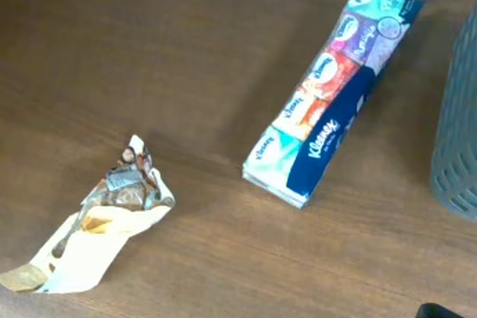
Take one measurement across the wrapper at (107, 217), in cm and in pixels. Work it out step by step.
Real span ~ 16.8 cm
Opposite edges: (36, 290), (155, 169)
Span in pixels = sqrt((155 - 36)**2 + (290 - 169)**2) = 170 px
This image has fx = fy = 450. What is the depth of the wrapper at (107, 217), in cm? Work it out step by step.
Depth = focal length * real span / span in pixels = 450 * 16.8 / 170 = 44.5 cm
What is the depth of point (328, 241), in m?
0.48
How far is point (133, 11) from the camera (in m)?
0.60
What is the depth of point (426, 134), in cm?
50.1
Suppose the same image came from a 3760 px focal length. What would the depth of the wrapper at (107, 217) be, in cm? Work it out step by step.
Depth = focal length * real span / span in pixels = 3760 * 16.8 / 170 = 371.6 cm
